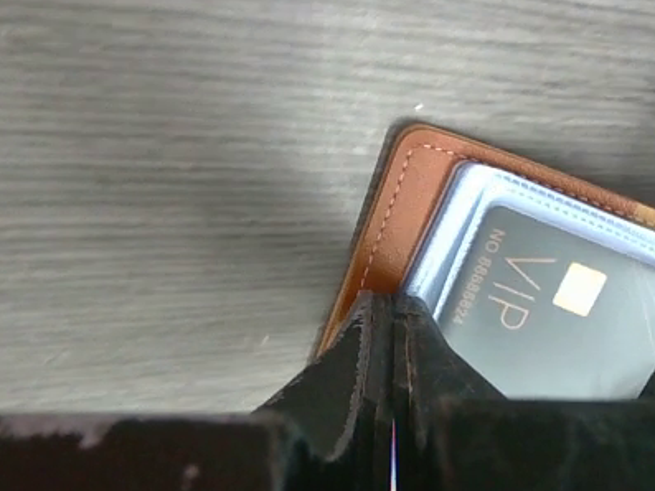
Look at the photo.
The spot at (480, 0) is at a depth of 12.9 centimeters.
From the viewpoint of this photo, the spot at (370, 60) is 12.7 centimeters away.
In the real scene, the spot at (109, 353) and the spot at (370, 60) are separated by 7.9 centimeters, point to point.
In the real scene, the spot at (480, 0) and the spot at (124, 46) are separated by 6.9 centimeters, point to point.
